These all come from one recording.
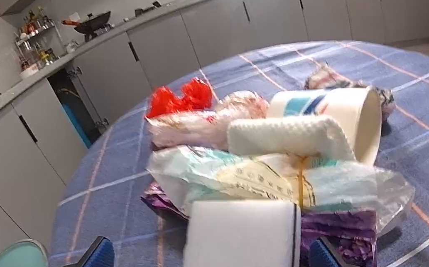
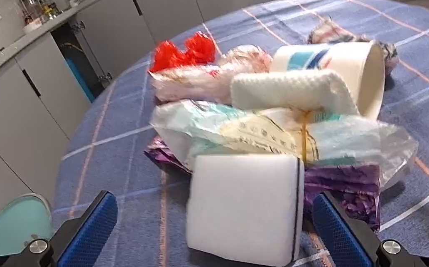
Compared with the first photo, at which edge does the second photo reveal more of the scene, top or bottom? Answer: Bottom
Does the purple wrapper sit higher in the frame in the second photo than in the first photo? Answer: Yes
